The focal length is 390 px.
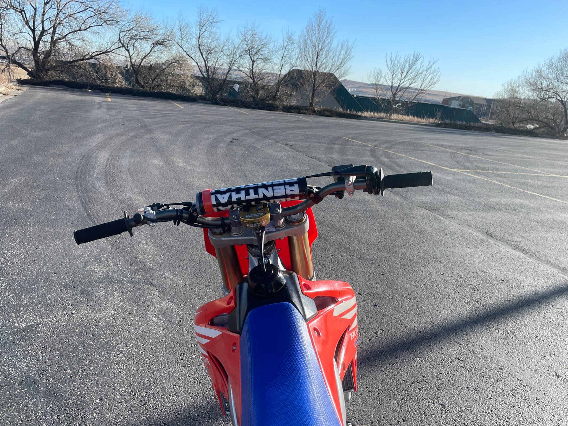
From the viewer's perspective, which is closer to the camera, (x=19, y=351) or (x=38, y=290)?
(x=19, y=351)

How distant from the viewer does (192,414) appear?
2256 mm

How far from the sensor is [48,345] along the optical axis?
272 centimetres

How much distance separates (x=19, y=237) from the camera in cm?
423

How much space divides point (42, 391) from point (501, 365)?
122 inches

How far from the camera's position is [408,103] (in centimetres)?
3931

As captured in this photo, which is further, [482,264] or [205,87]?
[205,87]

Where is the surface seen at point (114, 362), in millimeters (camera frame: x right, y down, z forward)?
(-1153, 1016, 2617)

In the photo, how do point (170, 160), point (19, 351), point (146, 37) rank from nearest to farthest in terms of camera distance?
point (19, 351) → point (170, 160) → point (146, 37)

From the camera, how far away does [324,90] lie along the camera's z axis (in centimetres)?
3288

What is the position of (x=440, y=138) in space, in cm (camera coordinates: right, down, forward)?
(741, -356, 1827)

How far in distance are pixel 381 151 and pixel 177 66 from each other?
23.9 m

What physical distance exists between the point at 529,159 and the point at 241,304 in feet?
49.8

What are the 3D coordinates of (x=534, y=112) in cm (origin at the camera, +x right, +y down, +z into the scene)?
(2156, -861, 3312)

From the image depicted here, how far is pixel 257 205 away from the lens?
1684 mm

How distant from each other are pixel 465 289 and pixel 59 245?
426cm

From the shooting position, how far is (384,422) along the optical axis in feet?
7.50

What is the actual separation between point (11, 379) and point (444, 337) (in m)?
3.06

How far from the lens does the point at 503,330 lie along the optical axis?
10.6 feet

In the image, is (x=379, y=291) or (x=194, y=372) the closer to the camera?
(x=194, y=372)

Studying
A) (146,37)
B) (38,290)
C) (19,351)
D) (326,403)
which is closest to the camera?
(326,403)

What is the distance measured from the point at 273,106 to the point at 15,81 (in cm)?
1593

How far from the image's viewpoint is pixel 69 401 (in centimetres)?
230
